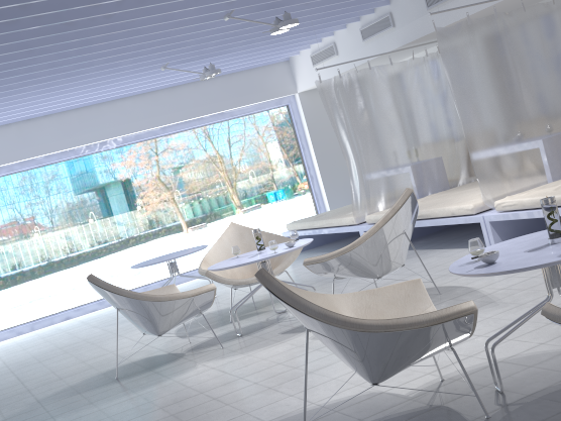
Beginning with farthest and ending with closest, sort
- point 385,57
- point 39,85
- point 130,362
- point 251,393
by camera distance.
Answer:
1. point 385,57
2. point 39,85
3. point 130,362
4. point 251,393

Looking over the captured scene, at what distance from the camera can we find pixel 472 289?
5902mm

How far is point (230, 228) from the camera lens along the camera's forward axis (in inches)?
315

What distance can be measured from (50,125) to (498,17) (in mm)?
5810

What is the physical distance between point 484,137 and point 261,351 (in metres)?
2.77

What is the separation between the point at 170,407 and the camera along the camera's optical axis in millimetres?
4995

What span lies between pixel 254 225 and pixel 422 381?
31.8 feet

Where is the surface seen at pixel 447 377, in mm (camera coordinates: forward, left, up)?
(4054, -765, -763)

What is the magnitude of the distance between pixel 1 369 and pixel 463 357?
5.43 meters

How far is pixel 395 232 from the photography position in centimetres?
601

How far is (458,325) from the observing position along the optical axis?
328cm

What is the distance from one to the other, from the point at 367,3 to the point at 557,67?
224 centimetres

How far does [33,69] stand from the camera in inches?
306

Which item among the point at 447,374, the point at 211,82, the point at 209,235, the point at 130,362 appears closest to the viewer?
the point at 447,374

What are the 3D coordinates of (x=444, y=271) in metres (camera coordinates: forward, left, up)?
(6.92, -1.28, -0.47)

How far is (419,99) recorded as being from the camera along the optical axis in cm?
964

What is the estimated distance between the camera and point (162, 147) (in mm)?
13263

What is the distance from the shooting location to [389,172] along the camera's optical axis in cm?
944

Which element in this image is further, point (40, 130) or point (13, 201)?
point (13, 201)

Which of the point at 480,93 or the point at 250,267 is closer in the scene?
the point at 480,93

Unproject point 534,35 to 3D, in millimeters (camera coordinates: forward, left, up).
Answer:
(7521, -2140, 1471)

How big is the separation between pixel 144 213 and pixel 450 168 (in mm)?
5135
